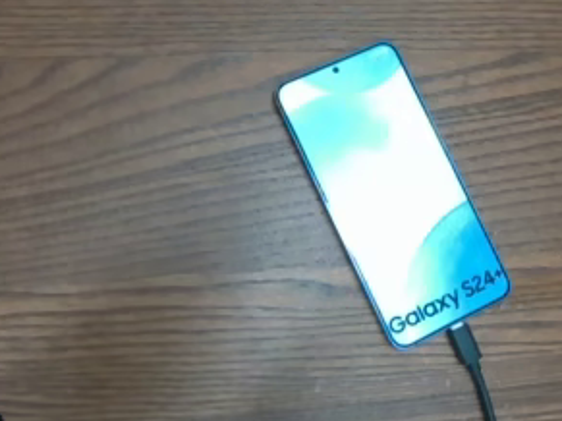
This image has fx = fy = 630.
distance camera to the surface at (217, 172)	342 mm.
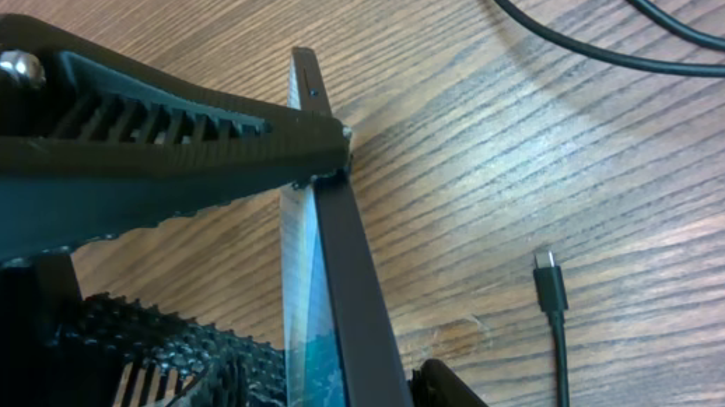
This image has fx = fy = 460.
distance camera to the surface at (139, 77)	89 mm.
